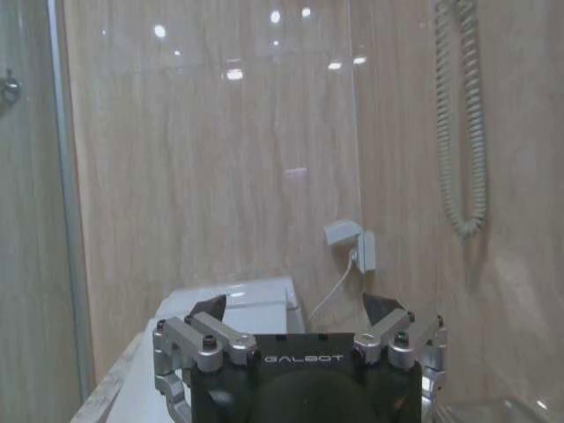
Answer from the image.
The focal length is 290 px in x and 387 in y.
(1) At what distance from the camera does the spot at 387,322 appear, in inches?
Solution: 6.1
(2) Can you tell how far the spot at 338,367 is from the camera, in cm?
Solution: 13.5
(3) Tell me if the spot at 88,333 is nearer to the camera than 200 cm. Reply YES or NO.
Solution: YES
